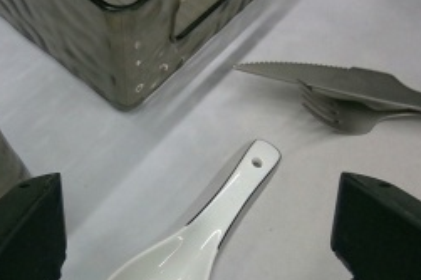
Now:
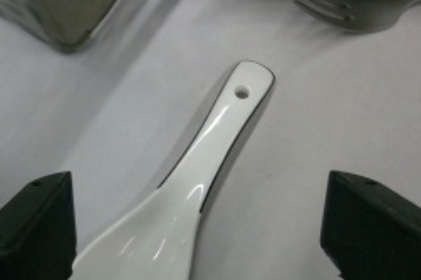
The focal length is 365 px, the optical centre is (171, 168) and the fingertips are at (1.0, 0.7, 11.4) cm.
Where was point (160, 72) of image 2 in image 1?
[193, 138]
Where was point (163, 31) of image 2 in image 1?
[199, 107]
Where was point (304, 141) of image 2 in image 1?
[299, 206]
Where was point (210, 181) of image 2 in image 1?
[227, 226]
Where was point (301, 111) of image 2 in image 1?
[298, 184]
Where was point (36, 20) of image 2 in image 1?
[110, 83]
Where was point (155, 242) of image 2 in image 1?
[179, 268]
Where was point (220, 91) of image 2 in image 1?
[241, 159]
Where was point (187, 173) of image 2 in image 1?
[211, 216]
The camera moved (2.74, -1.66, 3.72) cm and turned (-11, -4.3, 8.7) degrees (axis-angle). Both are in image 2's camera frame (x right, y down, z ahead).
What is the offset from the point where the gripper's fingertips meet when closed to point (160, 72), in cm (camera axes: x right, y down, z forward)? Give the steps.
Match in image 1: (193, 138)
Lens distortion: small
Without the rotation = (193, 138) rotated by (11, 4.3, -8.7) degrees = (211, 60)
Disparity in x = 211 − 160 = 51 px
Pixels from centre = 211 − 171 = 40 px
Depth = (focal length × move right − pixels from centre × move ahead) ÷ disparity = (365 × 2.74 − 40 × 3.72) ÷ 51 = (1000.1 − 148.8) ÷ 51 = 851.3 ÷ 51 = 16.7 cm
Right of the camera = (x − centre x) × depth ÷ focal length = (160 − 171) × 16.7 ÷ 365 = -0.5 cm
Down from the camera = (y − centre y) × depth ÷ focal length = (72 − 168) × 16.7 ÷ 365 = -4.4 cm
Offset = (right, down, depth) − fingertips = (-0.5, -4.4, 16.7) − (1.0, 0.7, 11.4) = (-1.5, -5.1, 5.3) cm
Would the fingertips close on that exact spot? no
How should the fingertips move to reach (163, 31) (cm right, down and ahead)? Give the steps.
Match in image 1: (199, 107)
Lens distortion: small
Without the rotation = (199, 107) rotated by (11, 4.3, -8.7) degrees = (213, 25)
Disparity in x = 213 − 163 = 50 px
Pixels from centre = 213 − 171 = 42 px
Depth = (focal length × move right − pixels from centre × move ahead) ÷ disparity = (365 × 2.74 − 42 × 3.72) ÷ 50 = (1000.1 − 156.24) ÷ 50 = 843.86 ÷ 50 = 16.9 cm
Right of the camera = (x − centre x) × depth ÷ focal length = (163 − 171) × 16.9 ÷ 365 = -0.4 cm
Down from the camera = (y − centre y) × depth ÷ focal length = (31 − 168) × 16.9 ÷ 365 = -6.3 cm
Offset = (right, down, depth) − fingertips = (-0.4, -6.3, 16.9) − (1.0, 0.7, 11.4) = (-1.4, -7.0, 5.5) cm
Would the fingertips close on that exact spot? no
